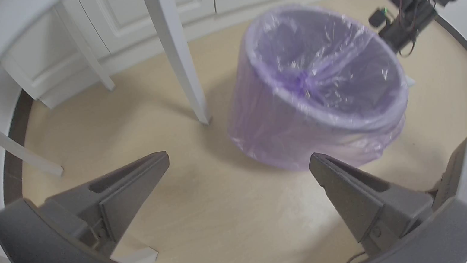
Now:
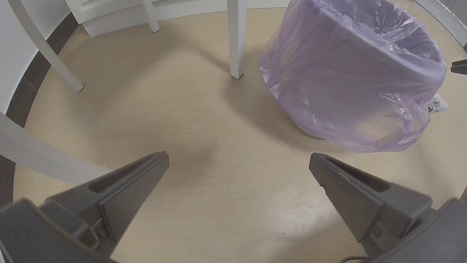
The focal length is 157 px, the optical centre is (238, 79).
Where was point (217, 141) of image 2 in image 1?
[208, 193]
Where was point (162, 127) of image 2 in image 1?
[153, 195]
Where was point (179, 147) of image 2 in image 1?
[176, 209]
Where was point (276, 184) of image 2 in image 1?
[273, 214]
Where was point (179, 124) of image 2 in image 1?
[167, 188]
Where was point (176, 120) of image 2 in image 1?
[164, 184]
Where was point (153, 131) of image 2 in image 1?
[147, 201]
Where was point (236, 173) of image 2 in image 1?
[236, 216]
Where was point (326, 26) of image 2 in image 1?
[278, 104]
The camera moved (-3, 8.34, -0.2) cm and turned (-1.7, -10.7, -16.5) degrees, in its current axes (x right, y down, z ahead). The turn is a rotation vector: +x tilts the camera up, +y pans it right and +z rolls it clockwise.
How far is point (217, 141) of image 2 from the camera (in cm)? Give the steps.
Match in image 1: (208, 193)
Lens distortion: too large to triangulate
Depth by eye ≈ 29.0 cm
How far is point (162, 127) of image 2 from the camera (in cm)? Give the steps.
Match in image 1: (153, 195)
Lens distortion: too large to triangulate
Depth by eye ≈ 30.3 cm
